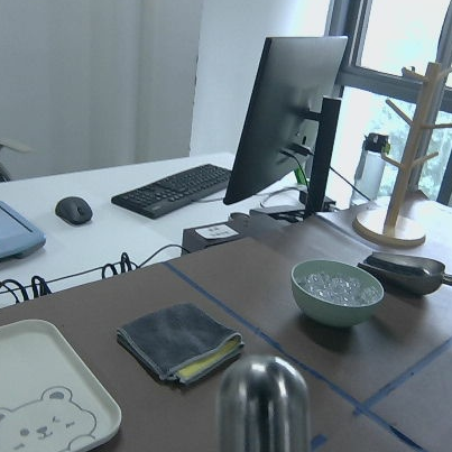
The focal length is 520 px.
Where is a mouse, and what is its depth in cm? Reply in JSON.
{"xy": [74, 211], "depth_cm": 120.6}
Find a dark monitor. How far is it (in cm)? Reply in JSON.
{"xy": [298, 67], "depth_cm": 106.9}
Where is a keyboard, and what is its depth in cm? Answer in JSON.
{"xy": [176, 191], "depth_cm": 142.5}
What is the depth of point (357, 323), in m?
0.731
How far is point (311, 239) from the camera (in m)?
1.030
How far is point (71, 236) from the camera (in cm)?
114.2
